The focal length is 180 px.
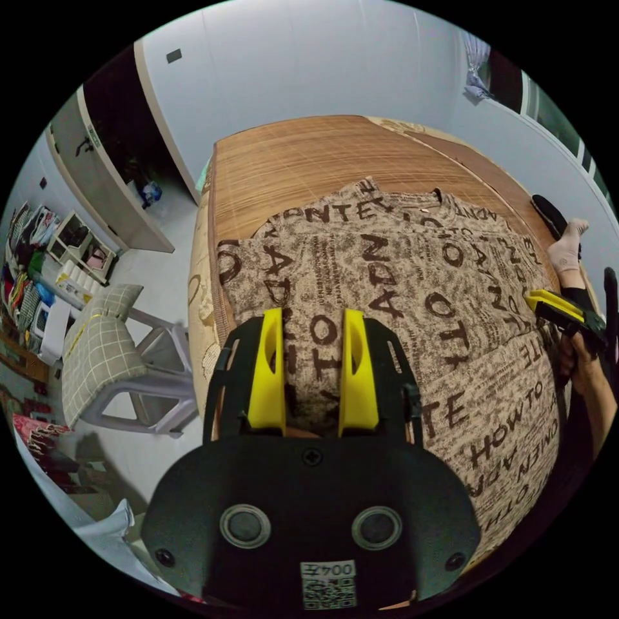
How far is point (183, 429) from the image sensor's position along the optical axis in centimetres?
64.4

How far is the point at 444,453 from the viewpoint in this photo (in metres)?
0.125

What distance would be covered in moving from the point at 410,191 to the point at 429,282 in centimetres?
26.0

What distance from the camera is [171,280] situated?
1.043 metres

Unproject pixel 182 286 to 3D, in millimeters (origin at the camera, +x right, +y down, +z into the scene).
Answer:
(-830, -182, 1003)

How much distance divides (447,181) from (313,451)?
2.057 ft

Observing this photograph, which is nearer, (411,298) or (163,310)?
(411,298)

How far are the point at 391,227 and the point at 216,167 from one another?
0.590 metres

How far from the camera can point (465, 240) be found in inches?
8.92

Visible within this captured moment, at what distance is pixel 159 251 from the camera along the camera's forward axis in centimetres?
118.4

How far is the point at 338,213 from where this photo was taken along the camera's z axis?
25.9 cm

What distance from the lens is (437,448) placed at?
129mm

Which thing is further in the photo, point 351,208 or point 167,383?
point 167,383

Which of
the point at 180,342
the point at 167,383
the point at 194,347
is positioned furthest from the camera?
the point at 180,342

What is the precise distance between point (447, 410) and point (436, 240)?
23.1 centimetres

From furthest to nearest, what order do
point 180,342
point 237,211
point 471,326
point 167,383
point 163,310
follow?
point 163,310, point 180,342, point 167,383, point 237,211, point 471,326

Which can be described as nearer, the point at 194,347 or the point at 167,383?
the point at 194,347

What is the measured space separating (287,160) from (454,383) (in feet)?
1.935

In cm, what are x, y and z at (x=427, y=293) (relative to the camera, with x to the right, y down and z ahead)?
(13.6, -2.4, 18.6)

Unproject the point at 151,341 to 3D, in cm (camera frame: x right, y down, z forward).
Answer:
(-76.9, 12.9, 66.9)

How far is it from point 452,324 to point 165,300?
4.553ft

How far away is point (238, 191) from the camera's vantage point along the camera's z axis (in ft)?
1.069

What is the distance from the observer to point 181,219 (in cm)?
134.9
